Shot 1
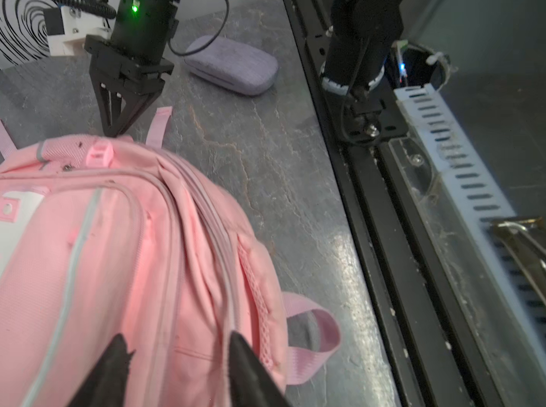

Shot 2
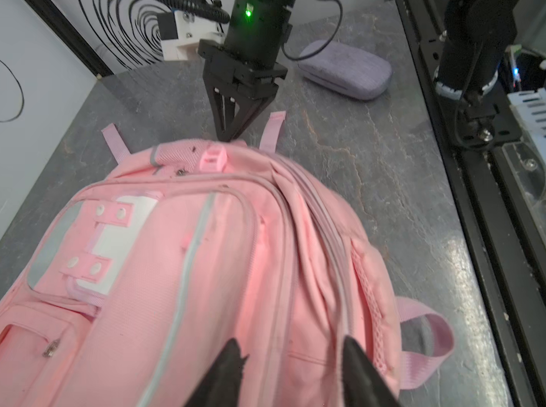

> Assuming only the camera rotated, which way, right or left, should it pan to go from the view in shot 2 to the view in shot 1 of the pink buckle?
right
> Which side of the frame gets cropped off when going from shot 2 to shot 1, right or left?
left
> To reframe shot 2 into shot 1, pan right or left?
right
